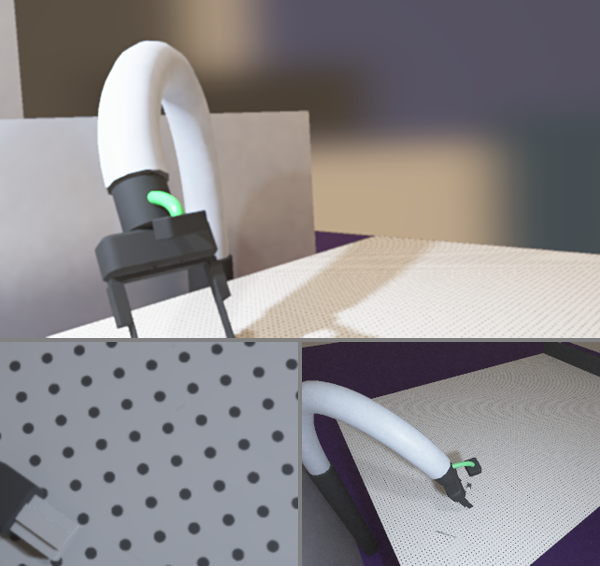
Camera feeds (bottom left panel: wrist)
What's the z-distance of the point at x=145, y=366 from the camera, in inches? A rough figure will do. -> 7 inches or so.
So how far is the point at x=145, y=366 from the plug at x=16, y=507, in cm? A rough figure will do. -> That's roughly 6 centimeters.
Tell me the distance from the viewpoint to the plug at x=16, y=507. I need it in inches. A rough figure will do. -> The camera is 6 inches from the plug at x=16, y=507.
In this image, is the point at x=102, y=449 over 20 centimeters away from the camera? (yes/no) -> no
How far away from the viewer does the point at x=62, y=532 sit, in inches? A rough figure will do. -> It's 6 inches away.
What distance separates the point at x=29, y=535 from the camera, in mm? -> The camera is 145 millimeters from the point at x=29, y=535.
